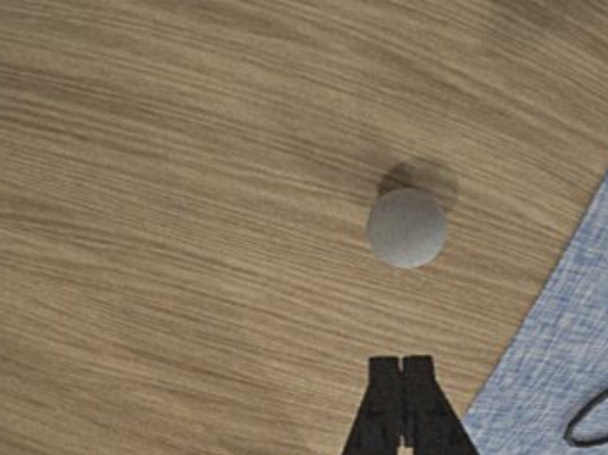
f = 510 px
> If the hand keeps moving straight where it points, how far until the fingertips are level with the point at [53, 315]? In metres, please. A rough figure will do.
about 0.14 metres
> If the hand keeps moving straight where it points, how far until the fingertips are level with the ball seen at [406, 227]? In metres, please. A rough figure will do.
about 0.10 metres
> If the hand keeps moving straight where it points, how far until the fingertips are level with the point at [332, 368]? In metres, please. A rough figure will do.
about 0.14 metres
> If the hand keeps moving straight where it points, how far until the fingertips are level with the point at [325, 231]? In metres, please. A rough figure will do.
about 0.14 metres
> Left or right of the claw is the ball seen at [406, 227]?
right
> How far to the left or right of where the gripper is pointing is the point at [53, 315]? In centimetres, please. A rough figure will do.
24 centimetres left
